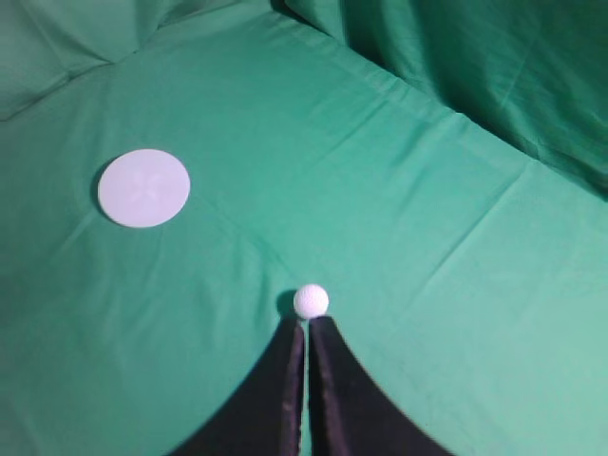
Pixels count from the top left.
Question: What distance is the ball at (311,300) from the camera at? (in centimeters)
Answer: About 53.0 cm

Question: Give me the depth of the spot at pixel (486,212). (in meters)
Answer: About 0.625 m

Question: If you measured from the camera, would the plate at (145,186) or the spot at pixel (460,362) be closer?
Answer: The spot at pixel (460,362)

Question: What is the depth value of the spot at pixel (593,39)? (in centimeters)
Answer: About 54.2 cm

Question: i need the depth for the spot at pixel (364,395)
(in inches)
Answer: About 3.1 in

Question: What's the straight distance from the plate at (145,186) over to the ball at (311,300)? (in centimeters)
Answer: About 29.2 cm

